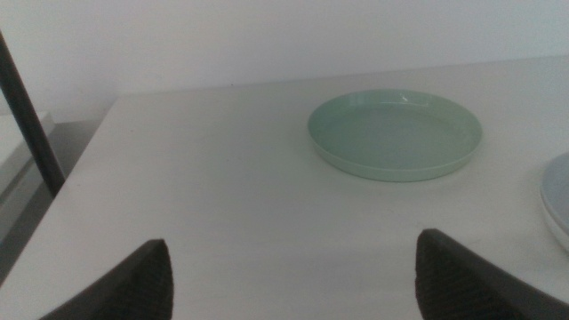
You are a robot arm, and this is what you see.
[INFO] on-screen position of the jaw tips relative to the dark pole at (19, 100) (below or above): below
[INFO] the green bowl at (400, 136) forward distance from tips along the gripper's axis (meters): 0.339
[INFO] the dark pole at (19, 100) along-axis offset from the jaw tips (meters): 0.280
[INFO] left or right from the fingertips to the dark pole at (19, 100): left
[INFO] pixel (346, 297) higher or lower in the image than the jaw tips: lower
